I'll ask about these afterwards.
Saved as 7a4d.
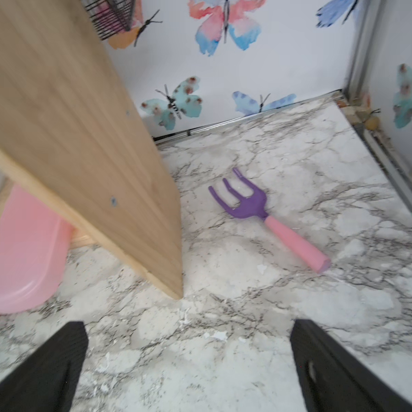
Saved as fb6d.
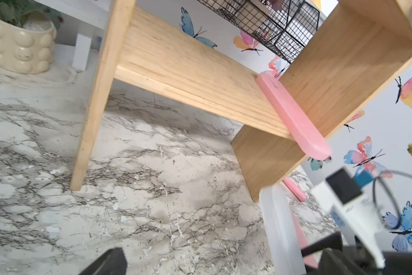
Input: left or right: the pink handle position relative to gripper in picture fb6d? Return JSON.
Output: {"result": "right"}
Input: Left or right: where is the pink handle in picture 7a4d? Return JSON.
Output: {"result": "right"}
